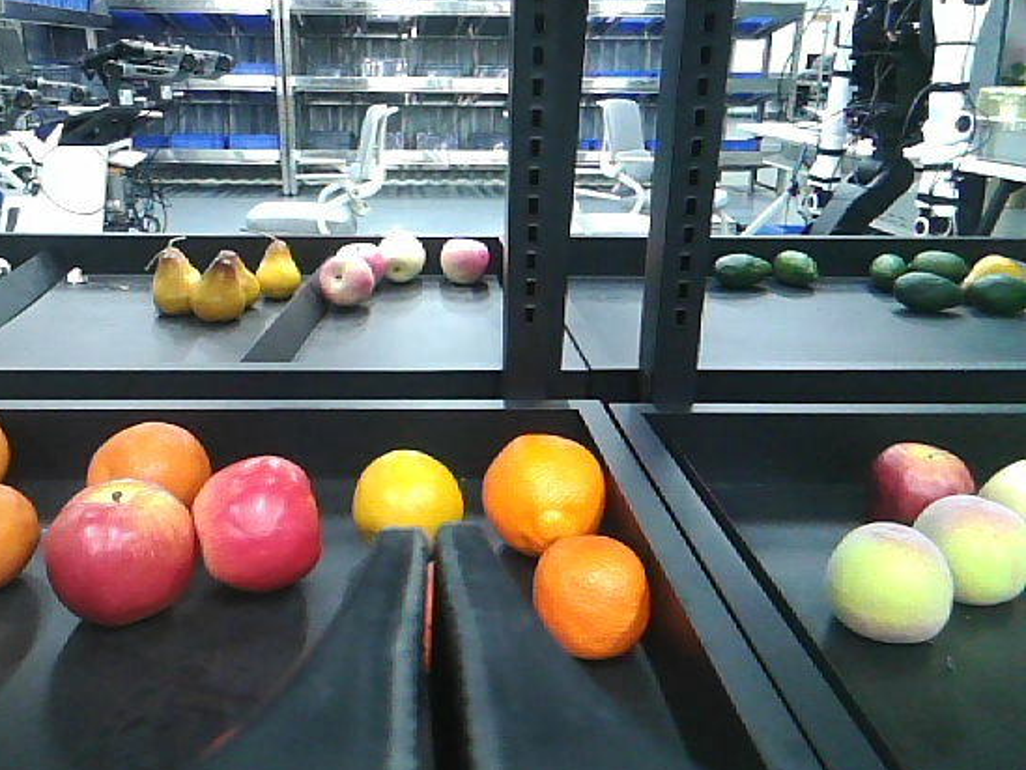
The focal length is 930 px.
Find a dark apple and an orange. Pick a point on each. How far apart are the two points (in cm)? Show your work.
Dark apple: at (118, 546), depth ≈ 58.3 cm
Orange: at (591, 598), depth ≈ 55.7 cm
Gap in the image plane ≈ 29.3 cm
Depth gap = 58.3 - 55.7 = 2.6 cm
Straight-line distance = √(gap in the image plane² + depth gap²) = √(29.3² + 2.6²) = 29.4 cm
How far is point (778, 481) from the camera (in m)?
0.830
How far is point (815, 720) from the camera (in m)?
0.436
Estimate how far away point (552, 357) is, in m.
0.844
